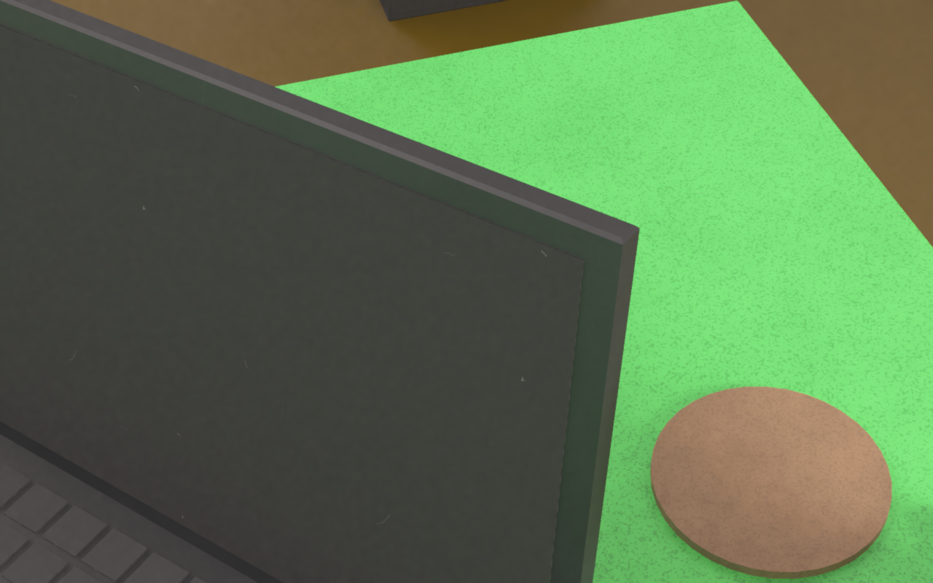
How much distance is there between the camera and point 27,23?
0.394 m

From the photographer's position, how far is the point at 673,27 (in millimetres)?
736

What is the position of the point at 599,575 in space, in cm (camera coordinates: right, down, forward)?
(4.6, 9.8, 49.1)

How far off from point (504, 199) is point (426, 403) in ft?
0.249

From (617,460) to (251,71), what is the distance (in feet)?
5.886

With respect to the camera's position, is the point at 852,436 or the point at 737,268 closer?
the point at 852,436

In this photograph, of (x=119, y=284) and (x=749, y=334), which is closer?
(x=119, y=284)

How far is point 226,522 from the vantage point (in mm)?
469

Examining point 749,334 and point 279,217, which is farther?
point 749,334

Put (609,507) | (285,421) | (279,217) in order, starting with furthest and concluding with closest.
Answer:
(609,507), (285,421), (279,217)

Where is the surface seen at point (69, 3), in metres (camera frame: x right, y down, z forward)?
(-0.669, -0.486, 2.394)

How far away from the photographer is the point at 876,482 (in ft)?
1.677

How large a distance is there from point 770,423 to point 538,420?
0.201 meters

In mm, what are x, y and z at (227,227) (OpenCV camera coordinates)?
(-66, -17, 389)

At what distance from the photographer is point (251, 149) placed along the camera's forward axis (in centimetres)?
36.7

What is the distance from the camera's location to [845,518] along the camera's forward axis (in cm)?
50.0

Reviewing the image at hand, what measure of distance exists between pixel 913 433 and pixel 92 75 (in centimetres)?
32.6

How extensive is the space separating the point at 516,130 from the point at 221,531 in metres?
0.277

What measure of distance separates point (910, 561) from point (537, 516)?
180 millimetres

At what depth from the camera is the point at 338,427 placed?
0.407 meters

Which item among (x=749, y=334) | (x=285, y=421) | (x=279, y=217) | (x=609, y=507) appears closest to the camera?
(x=279, y=217)

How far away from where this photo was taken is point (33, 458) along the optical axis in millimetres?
522

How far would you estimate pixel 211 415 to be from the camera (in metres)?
0.441
